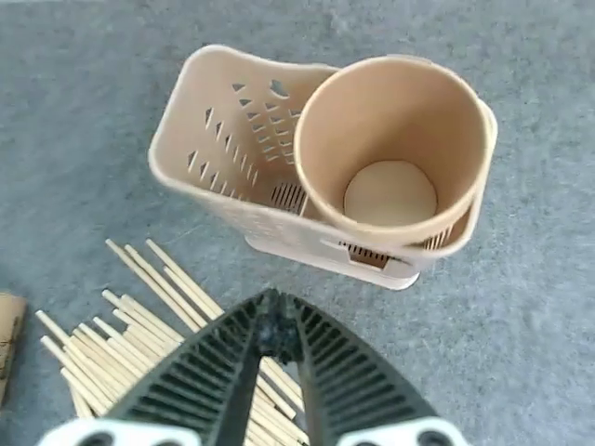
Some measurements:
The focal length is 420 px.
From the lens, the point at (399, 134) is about 8 inches away.
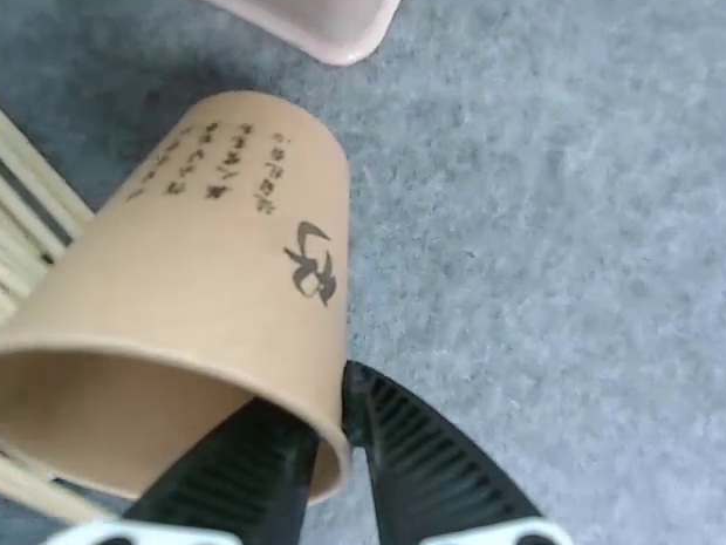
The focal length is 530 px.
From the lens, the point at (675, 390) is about 8 inches away.
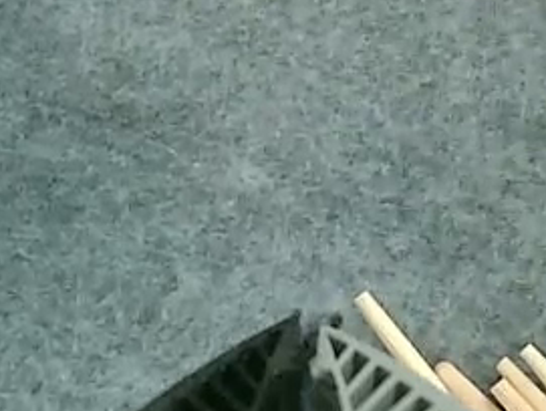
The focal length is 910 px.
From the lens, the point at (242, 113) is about 10 inches away.
